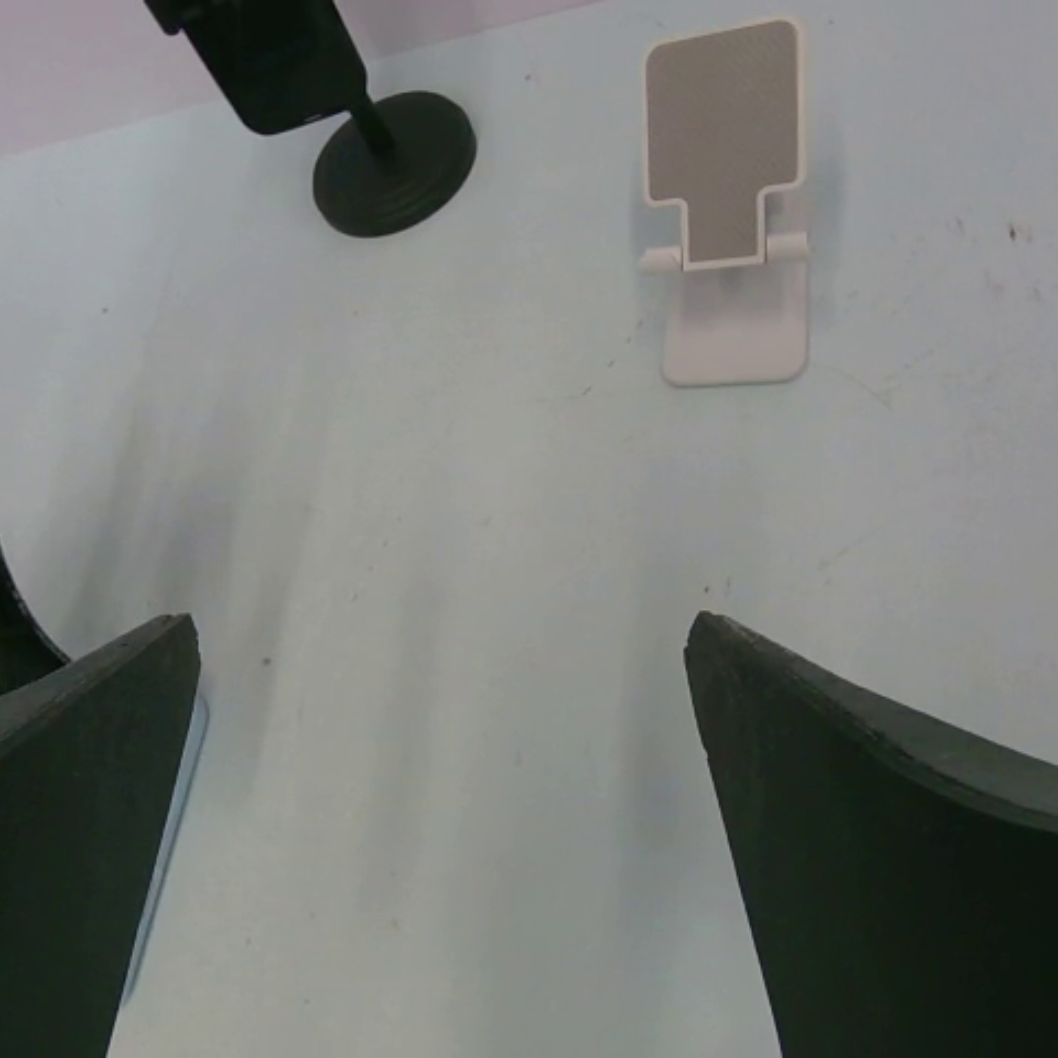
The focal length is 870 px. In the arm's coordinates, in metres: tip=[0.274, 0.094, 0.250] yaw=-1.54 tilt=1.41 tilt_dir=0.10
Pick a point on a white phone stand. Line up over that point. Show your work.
White phone stand: pixel (728, 201)
Going straight down, the gripper lands at: (664, 847)
Offset right in the image ≈ 0.070 m
Offset up in the image ≈ 0.238 m
Image right, in the arm's axes = (cos(yaw), sin(yaw)) = (cos(-1.54), sin(-1.54)) = (0.031, -1.000)
Image up, in the arm's axes = (-sin(yaw), cos(yaw)) = (1.000, 0.031)
Move = offset right * image right + offset up * image up = 0.070 * (0.031, -1.000) + 0.238 * (1.000, 0.031) = (0.240, -0.063) m
New position = tip + move = (0.274, 0.094) + (0.240, -0.063) = (0.514, 0.031) m
Length of the move = sqrt(0.240^2 + (-0.063)^2) = 0.248 m
Already lined up (within 0.02 m)? 0.248 >= 0.02, so no
